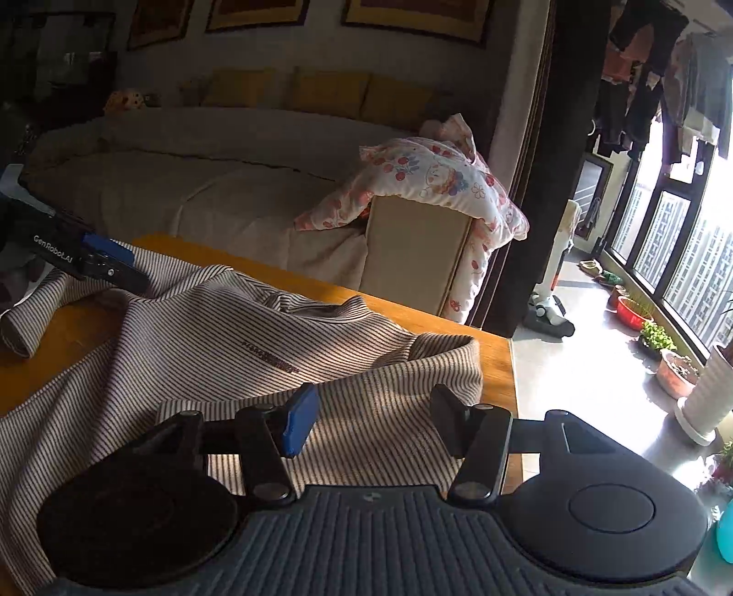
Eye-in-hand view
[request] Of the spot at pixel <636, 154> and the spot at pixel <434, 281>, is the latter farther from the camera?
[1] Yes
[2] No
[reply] [2]
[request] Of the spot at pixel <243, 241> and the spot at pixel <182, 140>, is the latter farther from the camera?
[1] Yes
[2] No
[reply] [1]
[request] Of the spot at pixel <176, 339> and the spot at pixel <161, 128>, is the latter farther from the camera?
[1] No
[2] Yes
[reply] [2]
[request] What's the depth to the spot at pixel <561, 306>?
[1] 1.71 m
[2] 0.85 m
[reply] [1]
